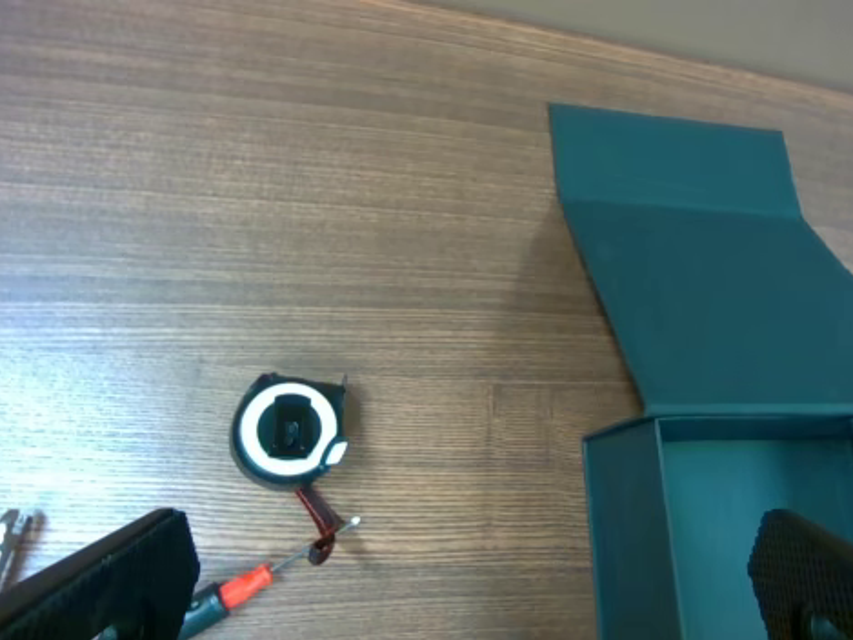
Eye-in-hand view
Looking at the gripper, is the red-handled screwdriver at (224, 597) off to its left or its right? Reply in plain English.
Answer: Relative to the gripper, the red-handled screwdriver at (224, 597) is on the left.
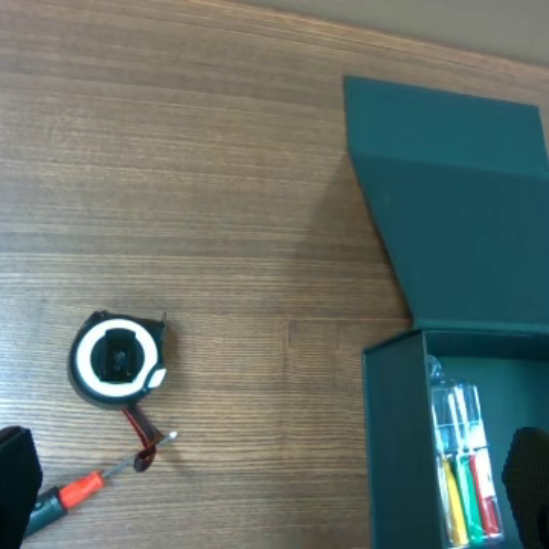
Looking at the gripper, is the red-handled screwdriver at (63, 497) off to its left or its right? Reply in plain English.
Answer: Relative to the gripper, the red-handled screwdriver at (63, 497) is on the left.
